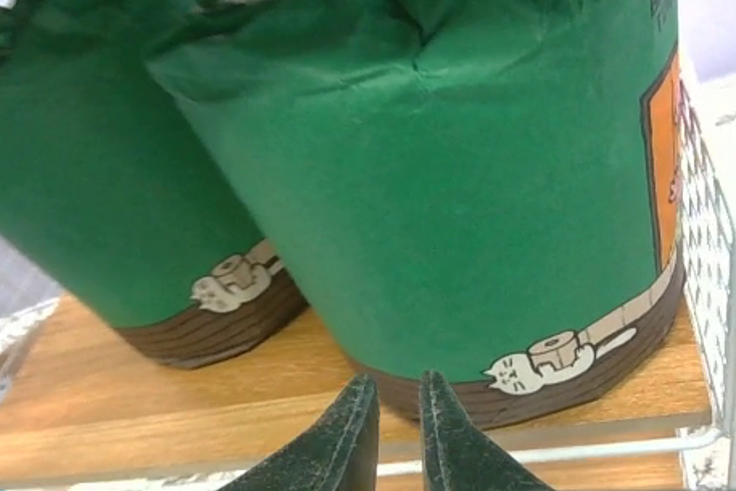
Question: Is the green roll near <448, 148> at a distance of less than 30 mm from the tips of the gripper fingers? Return a boolean.
Answer: False

